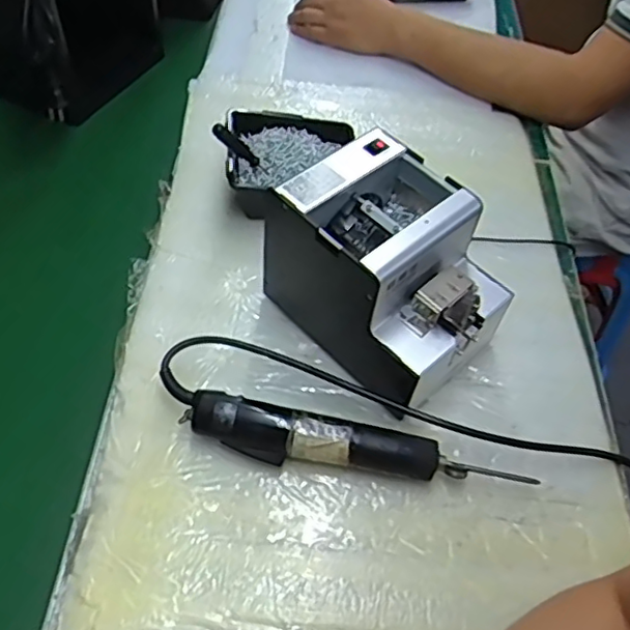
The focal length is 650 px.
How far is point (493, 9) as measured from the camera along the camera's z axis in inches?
40.51

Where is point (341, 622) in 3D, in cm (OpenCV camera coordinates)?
(1.9, 21.8, 46.2)

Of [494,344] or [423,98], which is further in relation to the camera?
[423,98]

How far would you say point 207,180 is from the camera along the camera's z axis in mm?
712

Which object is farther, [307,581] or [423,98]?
[423,98]

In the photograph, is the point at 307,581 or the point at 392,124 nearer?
the point at 307,581

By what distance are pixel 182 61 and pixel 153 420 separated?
0.546m

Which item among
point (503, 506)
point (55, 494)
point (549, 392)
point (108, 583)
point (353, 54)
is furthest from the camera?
point (353, 54)

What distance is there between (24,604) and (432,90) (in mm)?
784

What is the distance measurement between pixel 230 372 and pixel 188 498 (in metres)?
0.119

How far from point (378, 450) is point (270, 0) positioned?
74.5 centimetres

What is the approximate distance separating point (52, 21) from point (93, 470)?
44.7cm

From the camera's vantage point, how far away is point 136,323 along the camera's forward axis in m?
0.604

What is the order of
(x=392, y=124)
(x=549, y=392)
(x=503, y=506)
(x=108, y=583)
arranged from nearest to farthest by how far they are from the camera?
(x=108, y=583) → (x=503, y=506) → (x=549, y=392) → (x=392, y=124)

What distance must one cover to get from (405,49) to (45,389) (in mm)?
632

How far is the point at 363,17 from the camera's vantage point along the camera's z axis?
2.870ft

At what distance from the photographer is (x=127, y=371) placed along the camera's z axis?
56.6 cm

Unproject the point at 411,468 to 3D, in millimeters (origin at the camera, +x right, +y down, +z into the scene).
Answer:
(77, 122, 515)

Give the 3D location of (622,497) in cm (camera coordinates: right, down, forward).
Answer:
(25.0, 14.9, 53.0)

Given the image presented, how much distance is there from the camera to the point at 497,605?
474 millimetres

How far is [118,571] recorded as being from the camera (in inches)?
18.50

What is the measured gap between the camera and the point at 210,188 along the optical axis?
2.315 feet

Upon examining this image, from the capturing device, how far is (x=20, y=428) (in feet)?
2.372
